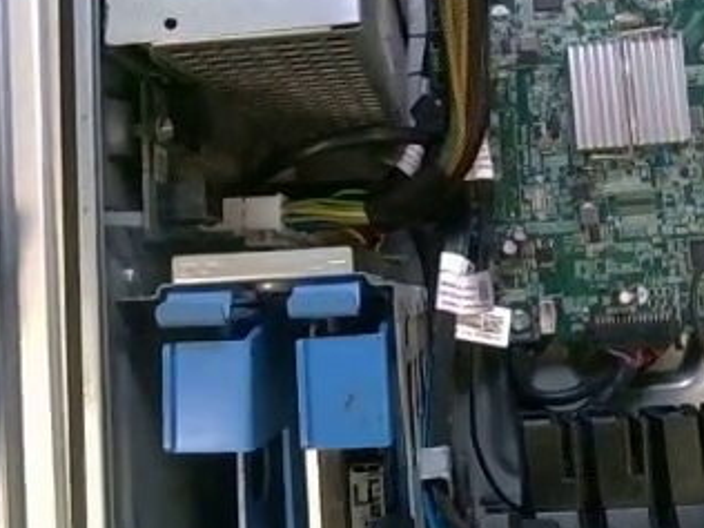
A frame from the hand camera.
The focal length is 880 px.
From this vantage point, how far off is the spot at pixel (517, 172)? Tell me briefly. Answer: Estimated at 0.337 m.
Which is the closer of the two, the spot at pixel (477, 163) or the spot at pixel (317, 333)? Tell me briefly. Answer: The spot at pixel (317, 333), I think.
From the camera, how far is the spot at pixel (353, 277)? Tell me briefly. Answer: Roughly 0.208 m.
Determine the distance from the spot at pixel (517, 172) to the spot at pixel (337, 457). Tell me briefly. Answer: ~0.164 m
